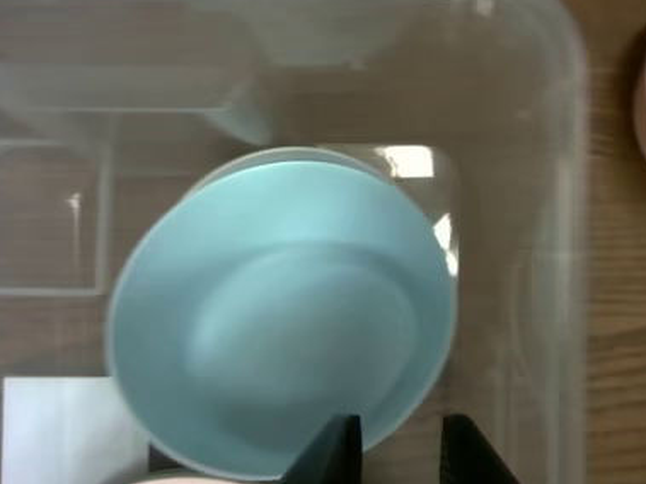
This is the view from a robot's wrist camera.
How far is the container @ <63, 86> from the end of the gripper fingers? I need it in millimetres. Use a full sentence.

The distance from the fingertips to the container @ <63, 86> is 177 mm.

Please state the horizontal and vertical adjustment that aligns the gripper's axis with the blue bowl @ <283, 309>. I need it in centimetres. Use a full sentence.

The alignment correction needed for the blue bowl @ <283, 309> in the gripper's frame is 4.4 cm to the left and 4.6 cm down.

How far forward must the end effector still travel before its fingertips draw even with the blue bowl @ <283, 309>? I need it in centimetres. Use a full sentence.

In the gripper's forward direction, the gap from the tips to the blue bowl @ <283, 309> measures 12.2 cm.

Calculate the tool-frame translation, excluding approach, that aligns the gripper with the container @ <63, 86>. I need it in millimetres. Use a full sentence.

To center the container @ <63, 86> on the tool axis, the gripper moves 116 mm to the left and 42 mm up.

